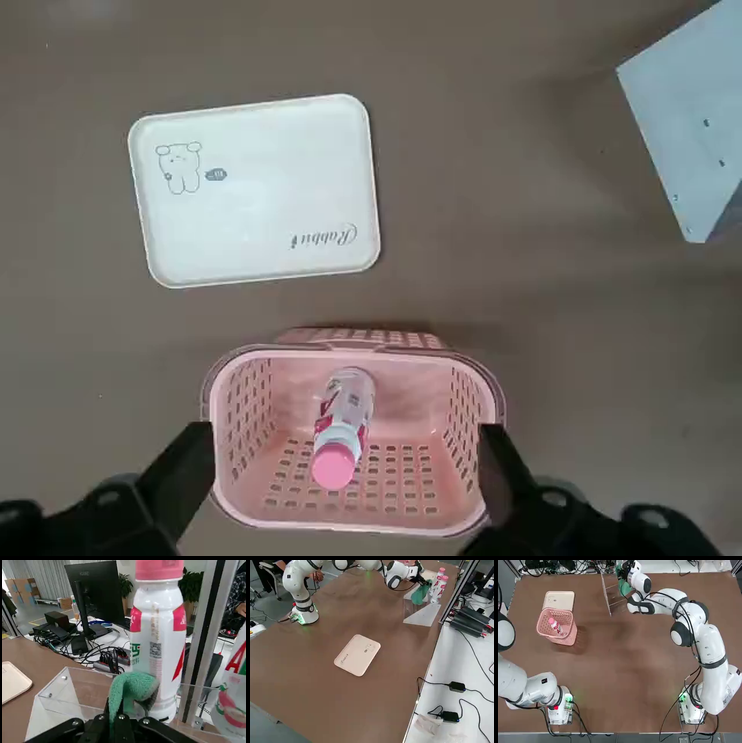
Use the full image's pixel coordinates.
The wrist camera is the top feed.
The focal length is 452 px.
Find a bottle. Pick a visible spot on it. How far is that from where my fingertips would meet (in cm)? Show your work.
Where the fingertips would meet: at (349, 430), depth ≈ 15.6 cm
Bottle: at (339, 430), depth ≈ 43.9 cm
Forward = object depth − fingertip depth = 43.9 − 15.6 = 28.3 cm
Right of the fingertips ≈ -2.5 cm
Down from the fingertips ≈ 9.2 cm
Total distance = √(forward² + right² + down²) = √(28.3² + (-2.5)² + 9.2²) = 29.9 cm
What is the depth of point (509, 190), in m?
0.57
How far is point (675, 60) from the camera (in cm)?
44.9
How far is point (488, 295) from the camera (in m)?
0.59
